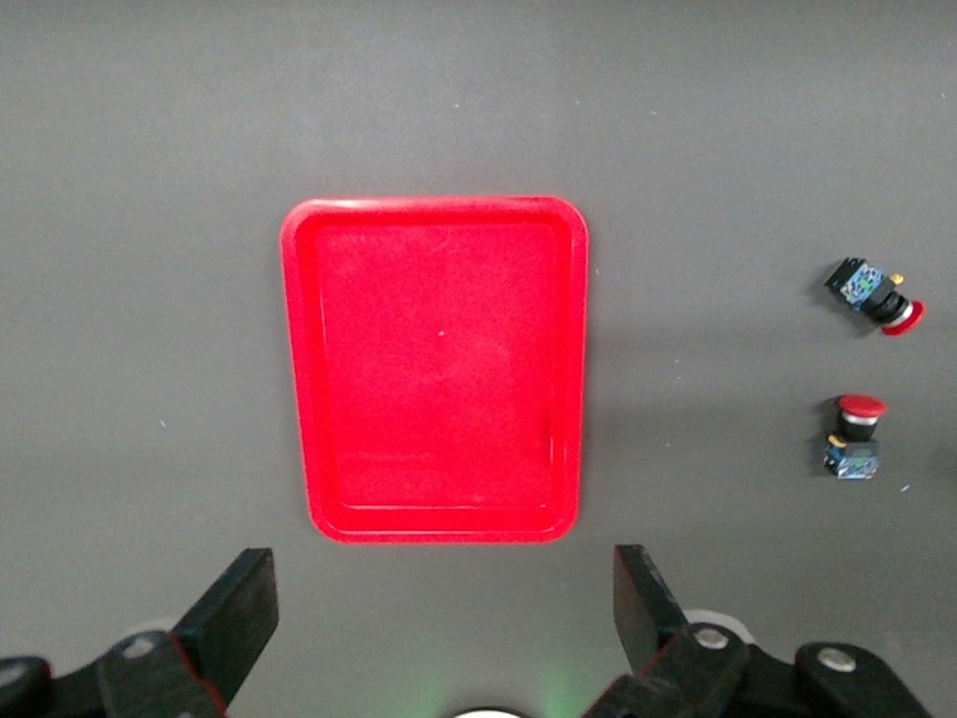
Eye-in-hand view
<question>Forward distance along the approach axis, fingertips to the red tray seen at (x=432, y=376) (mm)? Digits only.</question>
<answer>395</answer>
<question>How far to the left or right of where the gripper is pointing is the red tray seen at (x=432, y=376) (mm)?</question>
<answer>left: 39</answer>
